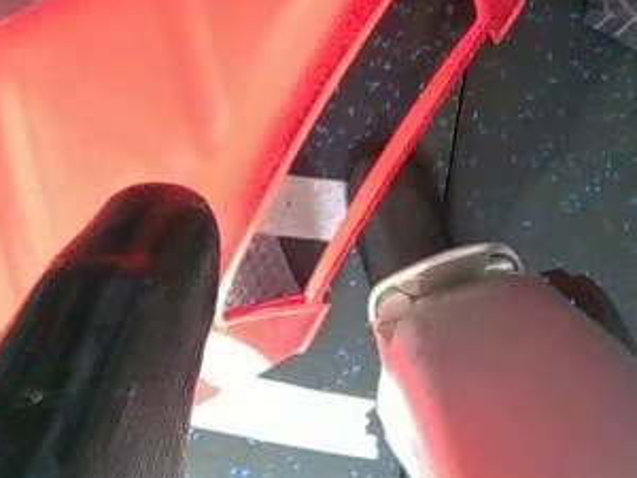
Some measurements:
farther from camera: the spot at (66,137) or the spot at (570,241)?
The spot at (570,241)

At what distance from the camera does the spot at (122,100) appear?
Roughly 214 mm

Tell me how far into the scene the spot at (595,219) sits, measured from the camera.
Roughly 654 mm

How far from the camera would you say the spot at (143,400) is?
Roughly 72 mm

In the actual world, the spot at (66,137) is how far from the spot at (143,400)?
Roughly 156 mm

